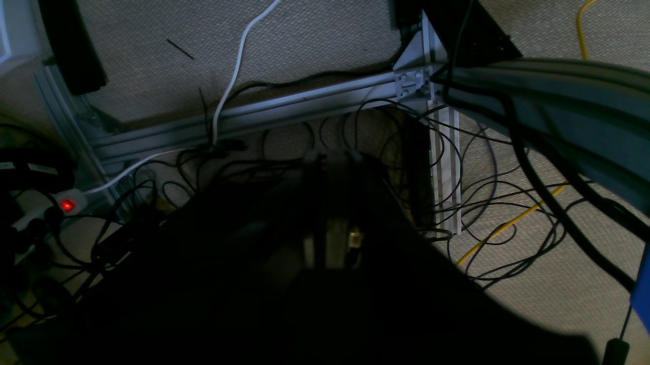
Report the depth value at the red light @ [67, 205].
Somewhere near 54.6 cm.
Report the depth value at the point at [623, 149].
Somewhere near 17.0 cm.
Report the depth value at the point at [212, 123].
Somewhere near 59.0 cm.
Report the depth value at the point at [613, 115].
Somewhere near 17.4 cm.
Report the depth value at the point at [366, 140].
Somewhere near 64.8 cm.
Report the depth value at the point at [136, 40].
Somewhere near 58.3 cm.
